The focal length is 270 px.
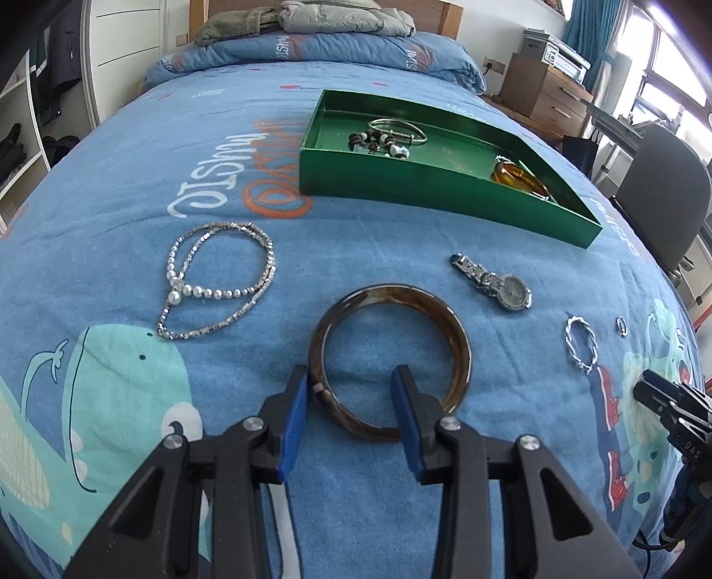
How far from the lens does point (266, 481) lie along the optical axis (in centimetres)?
6.4

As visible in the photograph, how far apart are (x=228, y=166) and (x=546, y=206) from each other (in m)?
0.27

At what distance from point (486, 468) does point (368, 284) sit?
0.11m

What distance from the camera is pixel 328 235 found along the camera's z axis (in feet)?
0.52

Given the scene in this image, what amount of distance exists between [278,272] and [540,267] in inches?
7.33

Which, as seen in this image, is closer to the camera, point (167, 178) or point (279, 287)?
point (279, 287)

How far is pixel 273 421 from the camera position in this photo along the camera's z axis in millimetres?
78

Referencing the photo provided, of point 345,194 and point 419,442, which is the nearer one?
point 419,442

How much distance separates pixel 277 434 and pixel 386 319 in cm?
7.9

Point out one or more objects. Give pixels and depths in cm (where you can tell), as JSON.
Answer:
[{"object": "bead bracelet", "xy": [379, 143]}, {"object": "green tray", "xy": [400, 173], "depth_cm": 16.7}, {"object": "brown tortoiseshell bangle", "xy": [390, 293]}, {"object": "thin silver bangle", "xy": [395, 129]}, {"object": "pearl-and-crystal necklace", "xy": [213, 293]}, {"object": "silver watch", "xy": [512, 290], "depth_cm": 14.7}]

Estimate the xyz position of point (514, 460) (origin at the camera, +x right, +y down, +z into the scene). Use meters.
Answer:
(0.049, 0.049, 0.062)

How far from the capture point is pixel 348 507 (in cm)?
8.7

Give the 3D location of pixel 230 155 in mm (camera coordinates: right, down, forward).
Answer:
(-113, -134, 209)

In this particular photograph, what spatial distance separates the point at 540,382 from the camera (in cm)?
12.1

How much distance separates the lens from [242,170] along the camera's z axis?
193 mm

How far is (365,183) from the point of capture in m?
0.17

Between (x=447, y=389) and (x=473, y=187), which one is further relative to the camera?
(x=473, y=187)

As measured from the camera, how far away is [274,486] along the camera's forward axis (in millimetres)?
88
